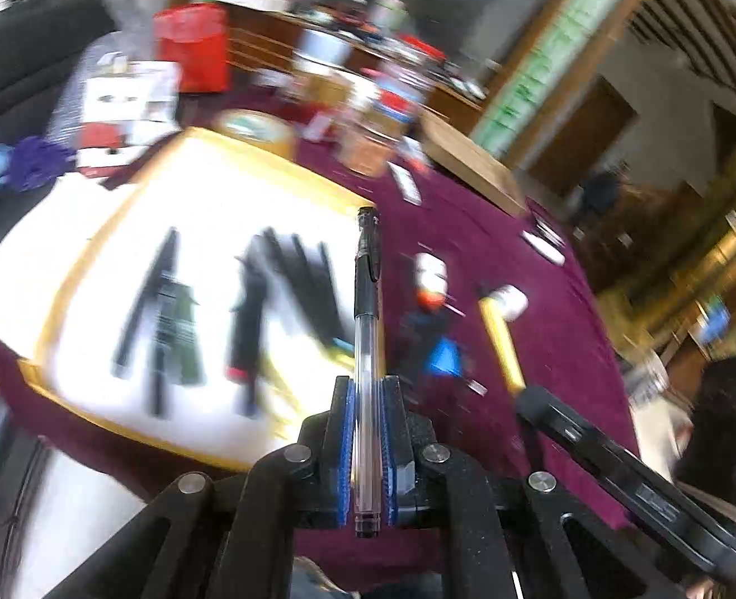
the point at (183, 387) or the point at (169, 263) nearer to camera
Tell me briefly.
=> The point at (183, 387).
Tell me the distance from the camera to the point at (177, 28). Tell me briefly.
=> It's 71.4 cm away.
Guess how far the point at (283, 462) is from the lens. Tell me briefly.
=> Approximately 7.4 cm.
